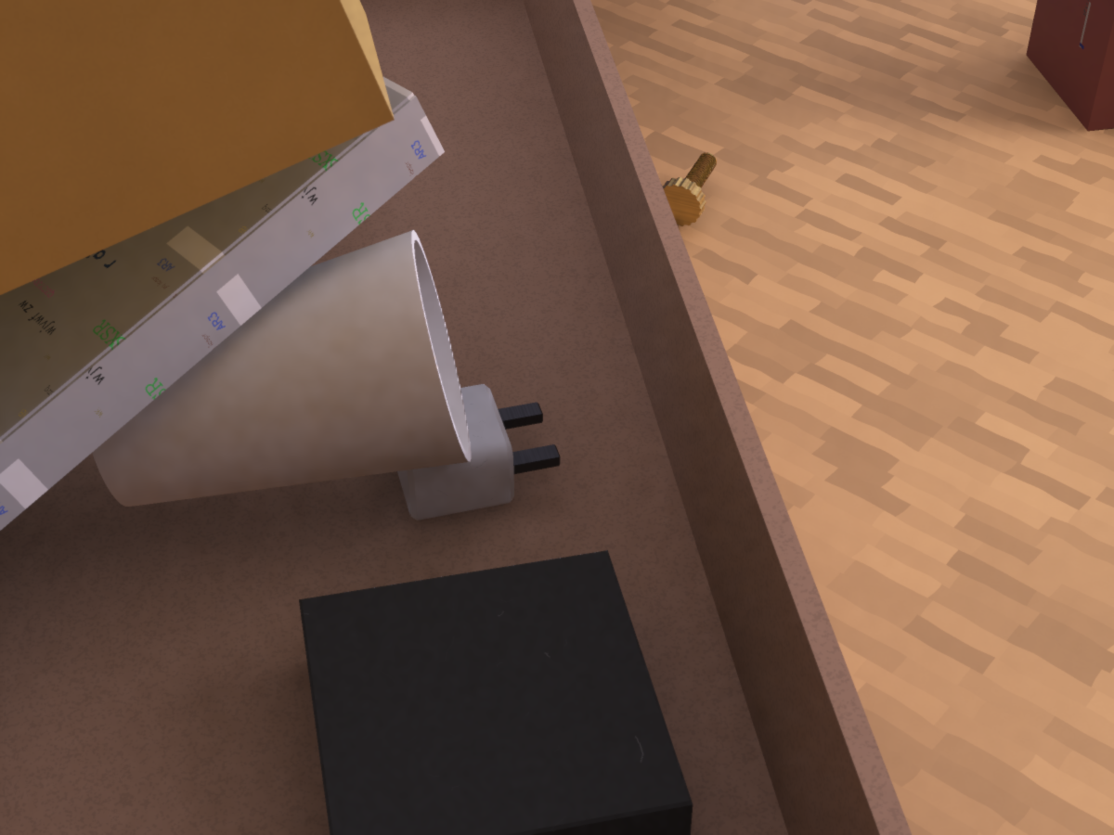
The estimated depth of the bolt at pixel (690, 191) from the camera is 64.7 centimetres.
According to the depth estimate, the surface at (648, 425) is 56.4 centimetres from the camera.
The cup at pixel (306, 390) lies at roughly 46.7 centimetres from the camera.
